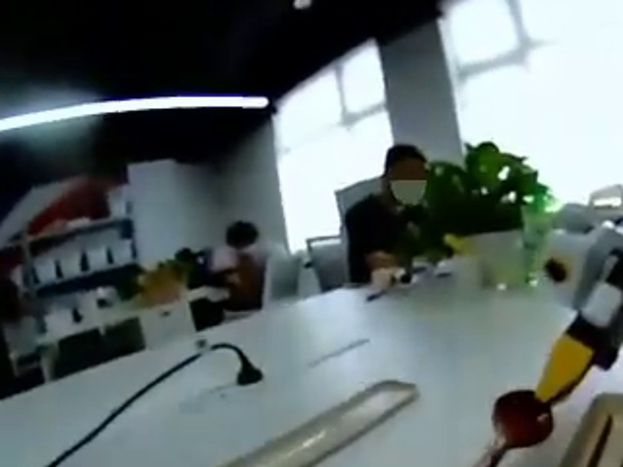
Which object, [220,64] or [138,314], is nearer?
[138,314]

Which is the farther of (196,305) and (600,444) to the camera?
(196,305)

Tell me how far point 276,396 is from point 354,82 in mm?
3623

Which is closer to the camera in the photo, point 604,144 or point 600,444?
point 600,444

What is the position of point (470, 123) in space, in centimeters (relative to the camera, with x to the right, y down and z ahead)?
(109.7, -84.7, 272.9)

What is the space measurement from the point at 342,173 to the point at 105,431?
362.6 centimetres

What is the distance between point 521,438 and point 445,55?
316.7 cm

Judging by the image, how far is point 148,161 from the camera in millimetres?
5366

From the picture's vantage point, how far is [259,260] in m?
2.930

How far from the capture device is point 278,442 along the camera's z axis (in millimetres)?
314

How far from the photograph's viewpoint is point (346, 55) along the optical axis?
146.28 inches

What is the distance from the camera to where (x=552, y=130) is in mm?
2225

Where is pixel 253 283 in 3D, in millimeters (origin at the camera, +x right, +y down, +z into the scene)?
(-431, 354, 2959)

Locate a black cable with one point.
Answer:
(88, 438)

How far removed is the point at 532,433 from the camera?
0.185 m

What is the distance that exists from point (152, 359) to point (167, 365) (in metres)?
0.131

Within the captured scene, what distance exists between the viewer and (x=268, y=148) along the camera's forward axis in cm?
491.0

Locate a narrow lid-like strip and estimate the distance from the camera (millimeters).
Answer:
(303,448), 303 millimeters

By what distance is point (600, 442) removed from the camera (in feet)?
0.611
